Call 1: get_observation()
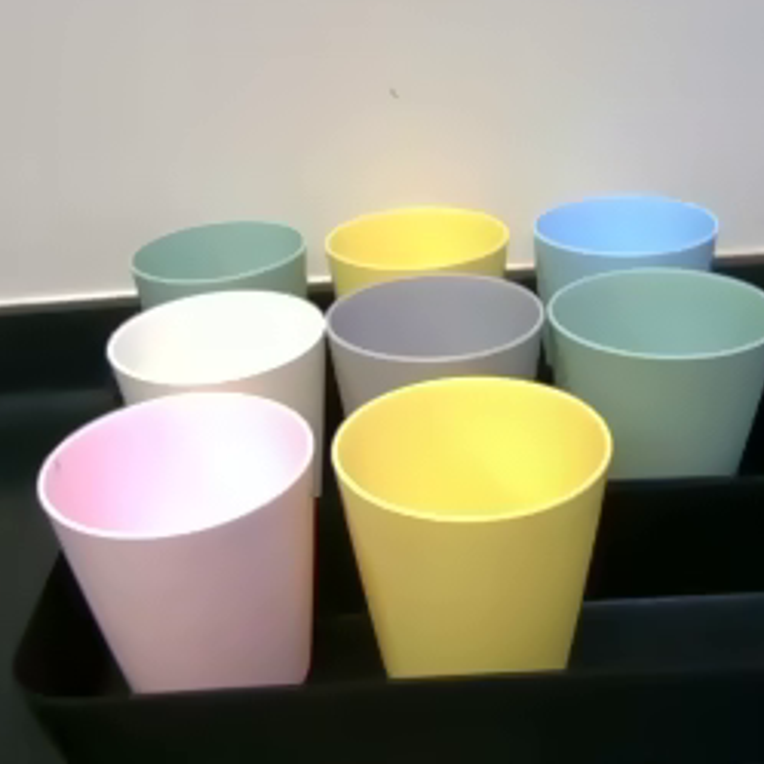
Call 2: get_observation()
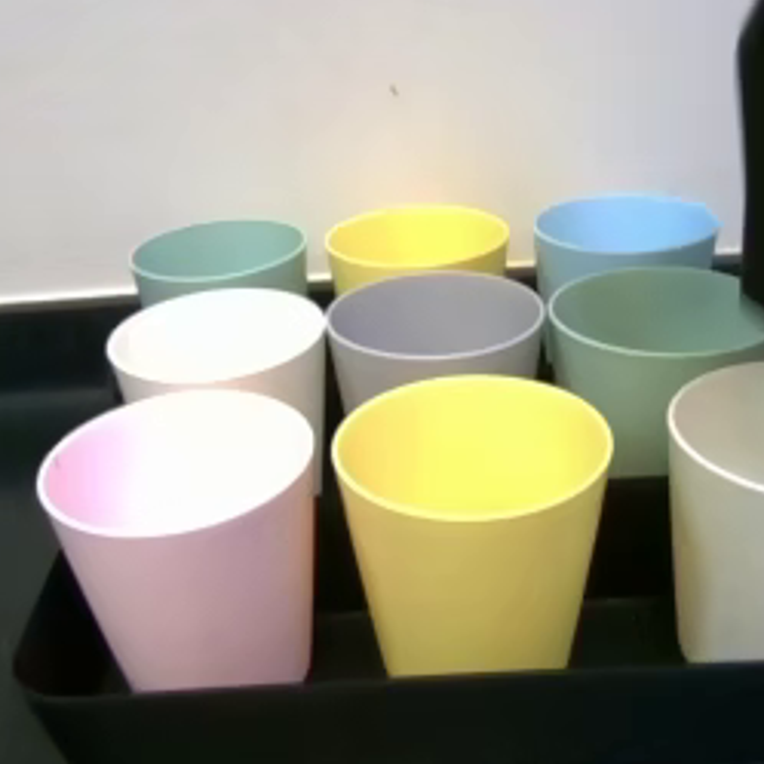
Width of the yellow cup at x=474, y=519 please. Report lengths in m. Approx. 0.064 meters.
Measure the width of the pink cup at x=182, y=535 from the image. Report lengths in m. Approx. 0.065 meters.
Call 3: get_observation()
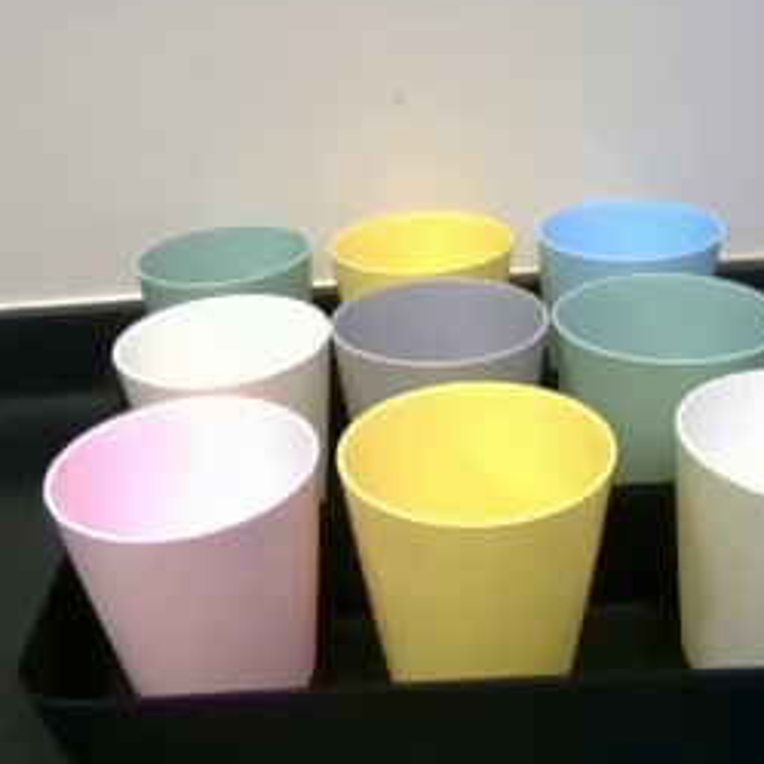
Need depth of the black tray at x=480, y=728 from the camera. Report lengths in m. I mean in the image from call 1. Approx. 0.272 meters.
